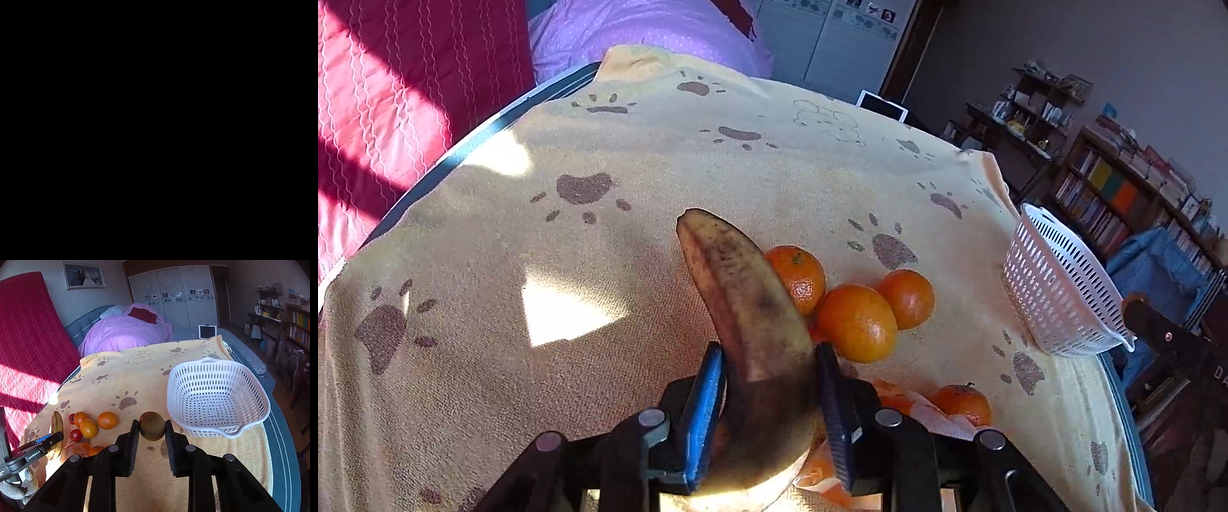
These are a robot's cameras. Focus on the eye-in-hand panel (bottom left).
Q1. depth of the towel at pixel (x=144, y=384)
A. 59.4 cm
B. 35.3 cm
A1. B. 35.3 cm

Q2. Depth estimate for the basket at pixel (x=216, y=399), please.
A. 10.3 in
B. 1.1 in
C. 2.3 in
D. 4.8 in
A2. A. 10.3 in

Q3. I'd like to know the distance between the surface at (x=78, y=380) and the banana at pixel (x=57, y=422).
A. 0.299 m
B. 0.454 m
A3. A. 0.299 m

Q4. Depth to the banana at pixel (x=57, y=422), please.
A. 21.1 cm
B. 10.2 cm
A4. A. 21.1 cm

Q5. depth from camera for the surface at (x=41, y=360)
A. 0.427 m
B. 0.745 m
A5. B. 0.745 m

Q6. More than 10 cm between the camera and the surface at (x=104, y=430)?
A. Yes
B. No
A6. A. Yes

